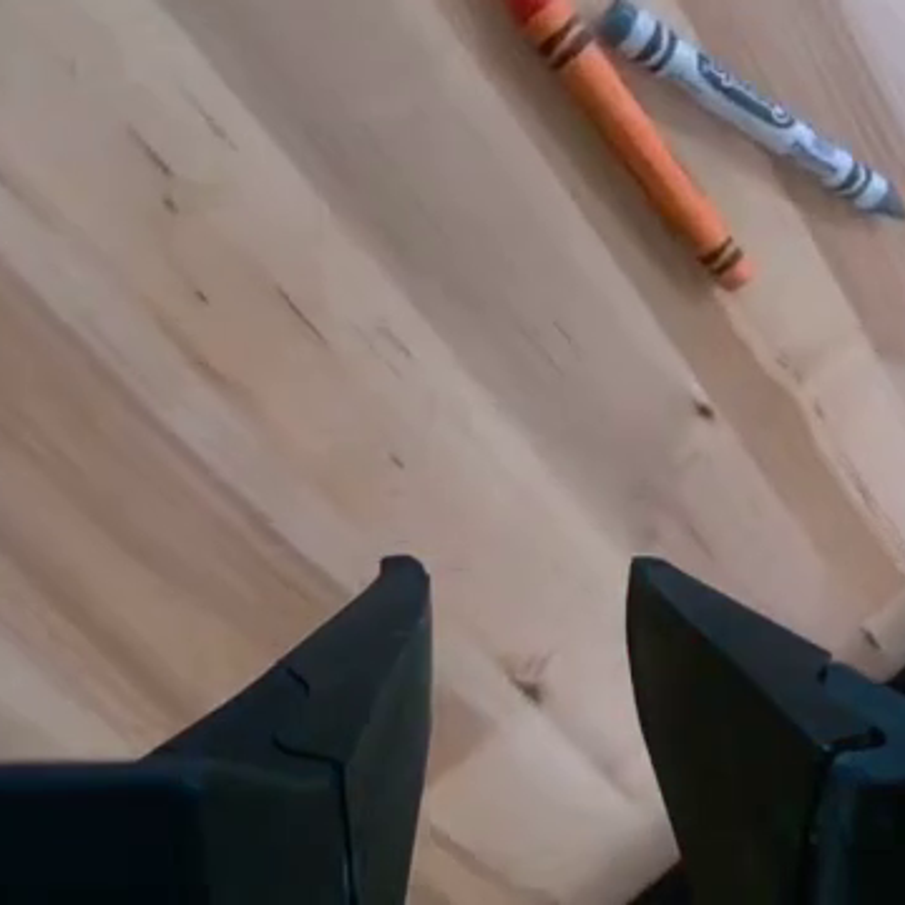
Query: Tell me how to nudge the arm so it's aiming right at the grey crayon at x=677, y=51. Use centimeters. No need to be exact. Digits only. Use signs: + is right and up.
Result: [4, 8]
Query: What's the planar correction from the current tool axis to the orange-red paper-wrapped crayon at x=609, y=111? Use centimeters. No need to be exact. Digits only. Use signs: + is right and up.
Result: [2, 6]
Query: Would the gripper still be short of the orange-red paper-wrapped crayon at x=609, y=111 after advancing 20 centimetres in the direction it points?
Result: No.
